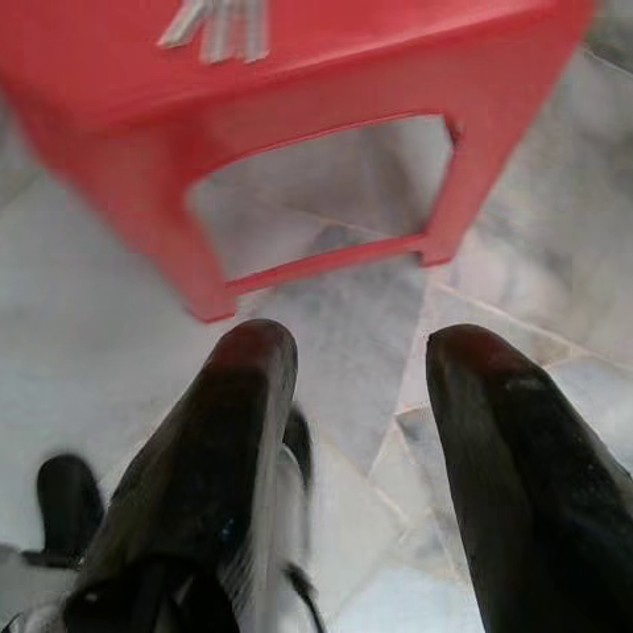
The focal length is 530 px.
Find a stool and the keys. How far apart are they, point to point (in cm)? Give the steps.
Stool: at (133, 81), depth ≈ 20.6 cm
Keys: at (214, 20), depth ≈ 20.6 cm
Gap across the image ≈ 3.9 cm
Depth gap = 20.6 − 20.6 = 0.0 cm
Straight-line distance = √(gap across the image² + depth gap²) = √(3.9² + 0.0²) = 3.9 cm
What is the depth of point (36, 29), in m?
0.209
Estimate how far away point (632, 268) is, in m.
0.644
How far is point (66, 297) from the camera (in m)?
0.637
